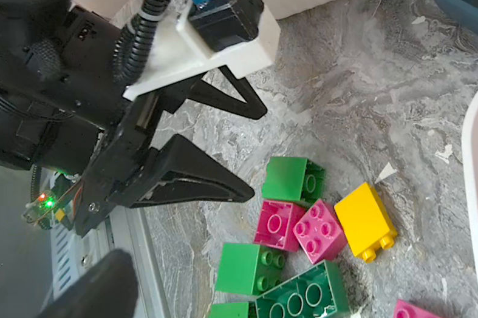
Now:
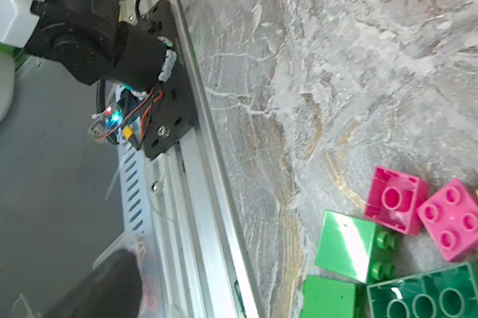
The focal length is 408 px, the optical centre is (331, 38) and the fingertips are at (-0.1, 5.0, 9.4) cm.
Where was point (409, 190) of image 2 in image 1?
[286, 214]
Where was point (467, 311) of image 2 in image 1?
[324, 298]
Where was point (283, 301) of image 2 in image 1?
out of view
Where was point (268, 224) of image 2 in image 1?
[184, 271]
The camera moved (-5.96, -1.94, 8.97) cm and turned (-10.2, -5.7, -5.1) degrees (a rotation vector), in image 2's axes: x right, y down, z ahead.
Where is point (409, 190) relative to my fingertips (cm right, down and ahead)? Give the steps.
Match in image 1: (286, 214)
Lens distortion: small
With the camera's turn undone = (286, 214) rotated by (10.2, 5.7, 5.1) degrees = (317, 130)
Shift in x = 317 - 409 = -92 px
Pixels from centre = 317 - 331 = -14 px
Depth = (focal length × move right - pixels from centre × move ahead) / shift = (408 × (-5.96) - (-14) × 8.97) / (-92) = (-2431.68 - (-125.58)) / (-92) = -2306.1 / (-92) = 25.1 cm
Right of the camera ≈ 4.8 cm
Down from the camera ≈ 8.7 cm
From the fingertips = (right, down, depth) - fingertips = (4.8, 8.7, 25.1) - (-0.1, 5.0, 9.4) = (4.9, 3.7, 15.7) cm
Between the fingers? no
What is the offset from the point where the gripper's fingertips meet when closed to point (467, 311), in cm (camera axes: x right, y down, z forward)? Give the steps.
Match in image 1: (324, 298)
Lens distortion: small
With the camera's turn undone = (324, 298) rotated by (10.2, 5.7, 5.1) degrees = (345, 206)
Shift in x = 345 - 467 = -122 px
Pixels from centre = 345 - 331 = 14 px
Depth = (focal length × move right - pixels from centre × move ahead) / shift = (408 × (-5.96) - 14 × 8.97) / (-122) = (-2431.68 - 125.58) / (-122) = -2557.26 / (-122) = 21.0 cm
Right of the camera ≈ 7.1 cm
Down from the camera ≈ 13.2 cm
From the fingertips = (right, down, depth) - fingertips = (7.1, 13.2, 21.0) - (-0.1, 5.0, 9.4) = (7.2, 8.2, 11.6) cm
Between the fingers? no
